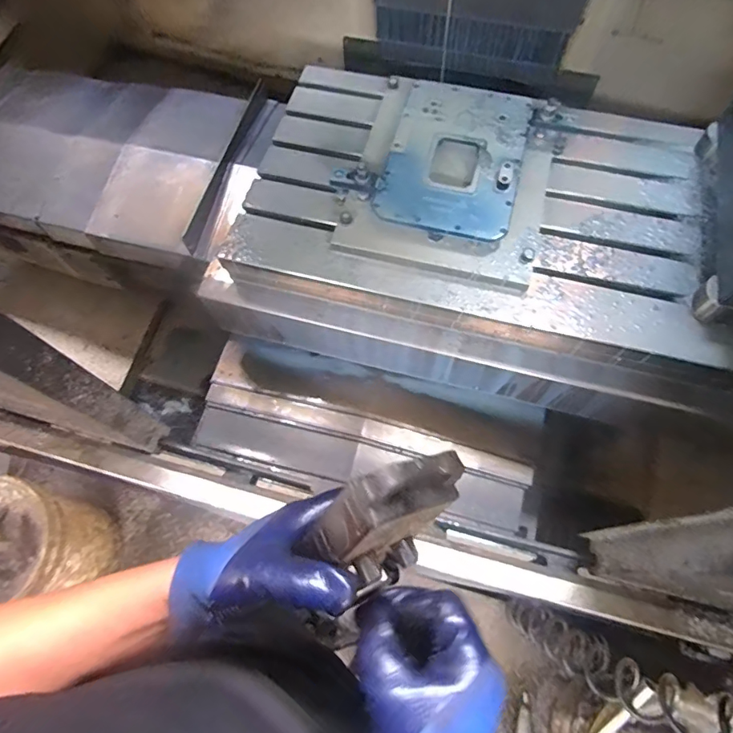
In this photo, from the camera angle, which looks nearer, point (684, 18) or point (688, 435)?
point (688, 435)

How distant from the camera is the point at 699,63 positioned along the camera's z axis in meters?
1.36

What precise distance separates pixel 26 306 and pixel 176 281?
52.9 cm

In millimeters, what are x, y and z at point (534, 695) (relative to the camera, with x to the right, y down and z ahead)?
(402, 788, 1157)

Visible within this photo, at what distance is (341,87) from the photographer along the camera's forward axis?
1.13m

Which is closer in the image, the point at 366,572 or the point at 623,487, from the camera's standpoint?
the point at 366,572

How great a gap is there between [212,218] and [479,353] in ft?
2.23

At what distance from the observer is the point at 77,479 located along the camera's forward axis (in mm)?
1386

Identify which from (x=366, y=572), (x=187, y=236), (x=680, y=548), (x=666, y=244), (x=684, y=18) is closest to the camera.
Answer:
(x=366, y=572)

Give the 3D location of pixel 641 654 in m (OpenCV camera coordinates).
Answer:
(0.775, 0.811, 1.364)

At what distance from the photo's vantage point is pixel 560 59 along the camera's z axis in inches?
56.75

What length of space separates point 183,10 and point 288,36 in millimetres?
363

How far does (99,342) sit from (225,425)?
1.882 ft

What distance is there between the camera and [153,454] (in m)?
0.95

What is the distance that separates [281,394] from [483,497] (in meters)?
0.56

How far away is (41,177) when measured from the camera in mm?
1237

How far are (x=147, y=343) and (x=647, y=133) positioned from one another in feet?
4.74

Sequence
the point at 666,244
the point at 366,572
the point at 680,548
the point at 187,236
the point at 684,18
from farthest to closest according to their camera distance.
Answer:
the point at 684,18, the point at 187,236, the point at 666,244, the point at 680,548, the point at 366,572

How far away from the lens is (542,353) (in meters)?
0.96

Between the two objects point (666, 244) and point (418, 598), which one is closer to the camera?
point (418, 598)

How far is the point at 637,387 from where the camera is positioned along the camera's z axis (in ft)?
3.04

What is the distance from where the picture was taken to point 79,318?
1434mm

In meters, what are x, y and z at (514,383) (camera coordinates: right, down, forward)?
(0.315, 0.037, 1.031)
